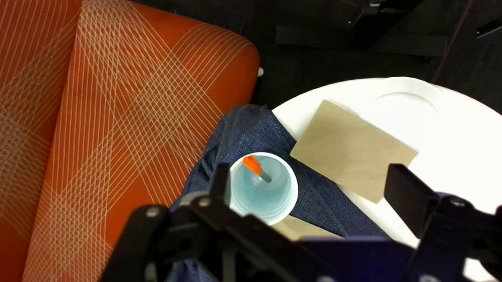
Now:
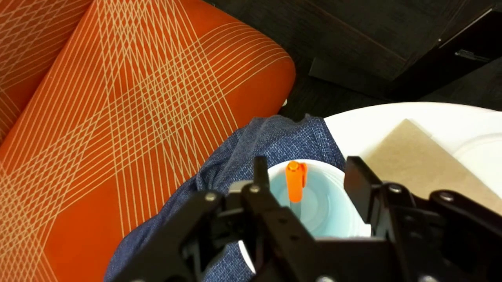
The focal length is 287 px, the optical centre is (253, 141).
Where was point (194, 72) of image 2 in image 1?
[176, 78]
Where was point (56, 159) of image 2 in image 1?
[91, 174]
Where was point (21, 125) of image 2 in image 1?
[55, 155]
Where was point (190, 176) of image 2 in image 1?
[196, 161]
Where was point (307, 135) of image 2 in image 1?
[263, 124]
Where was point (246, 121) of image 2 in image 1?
[228, 108]
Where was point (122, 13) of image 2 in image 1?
[102, 44]
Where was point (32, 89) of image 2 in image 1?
[53, 124]
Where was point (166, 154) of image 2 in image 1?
[173, 149]
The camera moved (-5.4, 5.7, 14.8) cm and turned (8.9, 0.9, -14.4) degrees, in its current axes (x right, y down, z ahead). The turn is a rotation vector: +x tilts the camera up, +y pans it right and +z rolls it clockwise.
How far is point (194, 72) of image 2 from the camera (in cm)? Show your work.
In image 1: (176, 78)
Lens distortion: small
With the camera's turn undone = (176, 78) rotated by (-8.9, -0.9, 14.4) degrees = (185, 106)
Shift in y = 106 - 72 = 34 px
Pixels from centre = 106 - 141 = -35 px
Depth = (focal length * move down - pixels from centre * move ahead) / shift = (287 * 5.7 - (-35) * 14.8) / 34 = (1635.9 - (-518)) / 34 = 2153.9 / 34 = 63.4 cm
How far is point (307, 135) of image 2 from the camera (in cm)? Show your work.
In image 1: (263, 124)
Lens distortion: small
With the camera's turn undone = (263, 124) rotated by (-8.9, -0.9, 14.4) degrees = (257, 171)
Shift in x = 257 - 307 = -50 px
Pixels from centre = 257 - 253 = 4 px
Depth = (focal length * move right - pixels from centre * move ahead) / shift = (287 * (-5.4) - 4 * 14.8) / (-50) = (-1549.8 - 59.2) / (-50) = -1609 / (-50) = 32.2 cm
